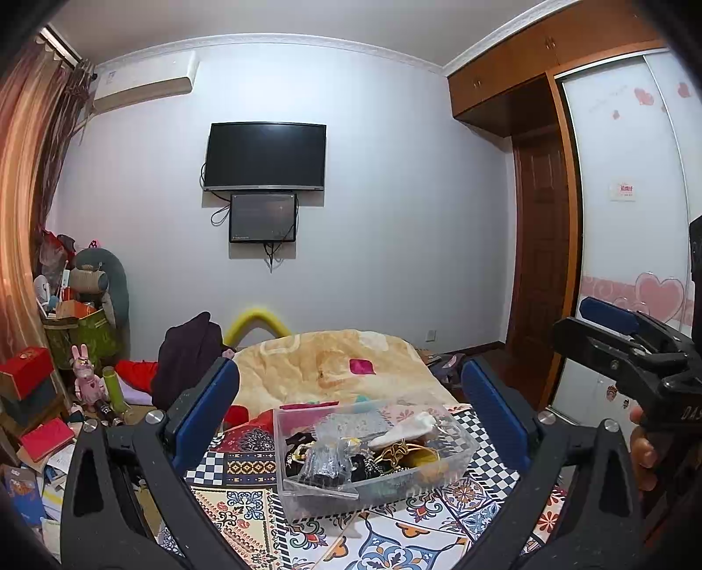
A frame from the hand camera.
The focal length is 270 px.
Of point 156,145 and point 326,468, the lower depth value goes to point 326,468.
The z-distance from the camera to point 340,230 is 169.7 cm.
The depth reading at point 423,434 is 30.8 cm.
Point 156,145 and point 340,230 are 139.5 cm apart.
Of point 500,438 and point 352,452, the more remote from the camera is point 352,452.
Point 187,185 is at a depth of 135.5 cm.
